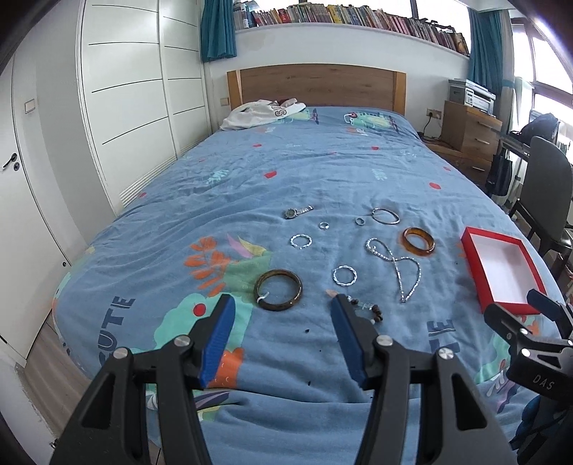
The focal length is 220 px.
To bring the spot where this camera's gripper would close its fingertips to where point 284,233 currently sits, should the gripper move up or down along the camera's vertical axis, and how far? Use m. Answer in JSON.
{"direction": "up", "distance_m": 0.051}

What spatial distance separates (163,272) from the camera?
1.237 feet

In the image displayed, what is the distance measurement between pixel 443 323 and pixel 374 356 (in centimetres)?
29.3

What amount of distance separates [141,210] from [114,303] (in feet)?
1.262

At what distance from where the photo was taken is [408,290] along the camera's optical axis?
1.011 ft

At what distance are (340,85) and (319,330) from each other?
1.901 m

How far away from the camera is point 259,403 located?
8.03 inches

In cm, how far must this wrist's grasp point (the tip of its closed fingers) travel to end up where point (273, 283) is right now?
22.4

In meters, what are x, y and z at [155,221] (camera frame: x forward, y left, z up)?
(0.531, 0.351, 0.054)

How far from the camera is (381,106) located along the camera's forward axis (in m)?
1.503

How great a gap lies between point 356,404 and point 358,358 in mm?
201

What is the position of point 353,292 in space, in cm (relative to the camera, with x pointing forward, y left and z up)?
(32.6, -10.9, -8.0)

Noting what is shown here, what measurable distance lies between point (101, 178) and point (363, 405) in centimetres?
124.7

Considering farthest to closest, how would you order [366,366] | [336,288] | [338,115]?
[338,115], [336,288], [366,366]

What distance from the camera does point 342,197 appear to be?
521 millimetres

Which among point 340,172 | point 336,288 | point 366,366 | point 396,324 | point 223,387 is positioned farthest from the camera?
point 340,172

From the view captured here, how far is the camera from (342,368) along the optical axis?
0.233m

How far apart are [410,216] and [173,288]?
20.56 inches

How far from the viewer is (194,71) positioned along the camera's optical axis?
140.1cm

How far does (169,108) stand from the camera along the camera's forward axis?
120.6 centimetres

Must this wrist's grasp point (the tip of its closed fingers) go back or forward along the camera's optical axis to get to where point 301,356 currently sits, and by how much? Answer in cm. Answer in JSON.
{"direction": "forward", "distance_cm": 12.2}

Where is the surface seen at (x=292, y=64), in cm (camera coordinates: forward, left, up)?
(141.1, -7.0, 149.1)

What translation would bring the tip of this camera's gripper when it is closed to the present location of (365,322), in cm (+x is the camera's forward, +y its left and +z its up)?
(-4.2, -3.7, -0.2)

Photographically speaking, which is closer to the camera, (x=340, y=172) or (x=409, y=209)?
(x=409, y=209)

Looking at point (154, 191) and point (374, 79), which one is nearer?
point (154, 191)

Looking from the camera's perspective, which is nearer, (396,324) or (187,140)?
(396,324)

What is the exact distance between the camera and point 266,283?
1.156ft
